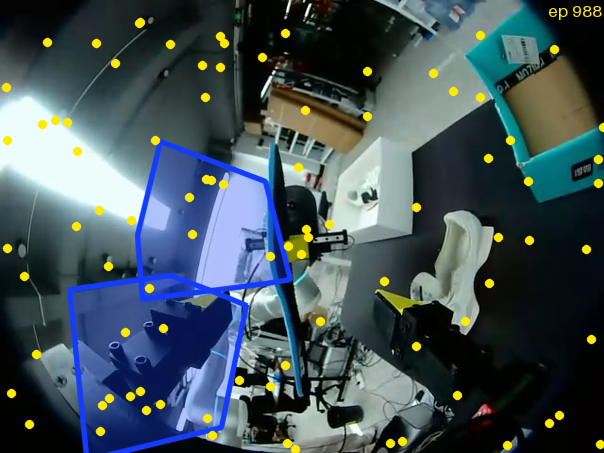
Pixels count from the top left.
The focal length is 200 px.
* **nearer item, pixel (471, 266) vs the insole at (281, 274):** The insole at (281, 274)
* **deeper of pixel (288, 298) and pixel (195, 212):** Pixel (195, 212)
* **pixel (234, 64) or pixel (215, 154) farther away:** Pixel (215, 154)
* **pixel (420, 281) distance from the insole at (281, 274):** 0.274 metres
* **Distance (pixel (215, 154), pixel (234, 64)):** 2.595 metres
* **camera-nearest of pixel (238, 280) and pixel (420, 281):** Pixel (420, 281)
